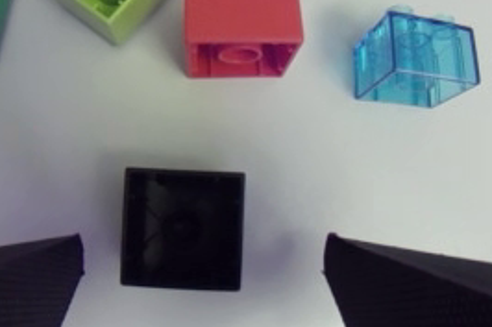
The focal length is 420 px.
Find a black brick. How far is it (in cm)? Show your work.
Pixel: (182, 228)
Edges: (123, 227), (241, 232)
Span in the image = √((241 - 123)² + (232 - 227)²) = 118 px
Real span ≈ 3.1 cm
Depth = focal length × real span / span in the image = 420 × 3.1 / 118 = 11.0 cm
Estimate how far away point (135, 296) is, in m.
0.126
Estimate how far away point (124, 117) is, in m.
0.135
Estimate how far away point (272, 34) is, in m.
0.108
